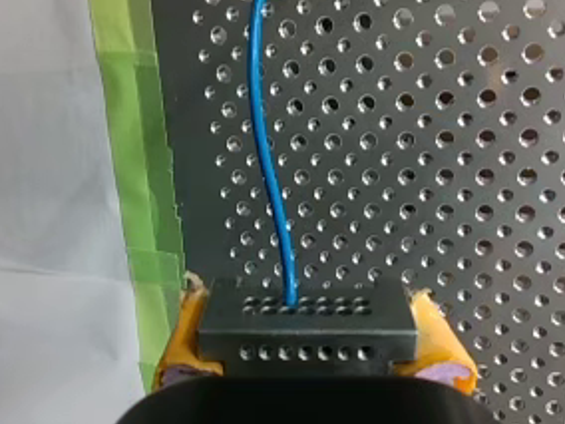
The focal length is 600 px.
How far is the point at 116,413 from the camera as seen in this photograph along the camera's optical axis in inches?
18.59

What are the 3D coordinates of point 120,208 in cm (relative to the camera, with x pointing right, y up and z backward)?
(-10.6, 0.2, -39.6)

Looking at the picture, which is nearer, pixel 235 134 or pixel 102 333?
pixel 235 134

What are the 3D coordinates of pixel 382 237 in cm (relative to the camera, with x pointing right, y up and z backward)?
(5.8, -1.5, -34.1)

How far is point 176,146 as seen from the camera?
36.6 centimetres

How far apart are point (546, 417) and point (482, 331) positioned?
0.066 m

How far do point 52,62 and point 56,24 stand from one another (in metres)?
0.024

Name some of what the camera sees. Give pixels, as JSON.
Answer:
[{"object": "connector", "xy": [307, 327]}]

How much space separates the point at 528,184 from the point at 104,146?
25.3 centimetres

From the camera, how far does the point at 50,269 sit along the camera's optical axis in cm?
44.6

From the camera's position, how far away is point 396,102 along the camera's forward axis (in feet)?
1.024

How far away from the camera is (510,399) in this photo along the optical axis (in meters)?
0.351

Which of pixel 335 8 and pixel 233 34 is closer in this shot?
pixel 335 8

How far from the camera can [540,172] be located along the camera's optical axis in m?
0.300

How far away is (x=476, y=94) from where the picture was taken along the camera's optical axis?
29.7 centimetres

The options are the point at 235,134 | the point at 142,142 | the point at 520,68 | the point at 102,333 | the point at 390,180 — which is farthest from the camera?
the point at 102,333

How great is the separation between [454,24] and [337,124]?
0.077 m

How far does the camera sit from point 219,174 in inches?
14.26
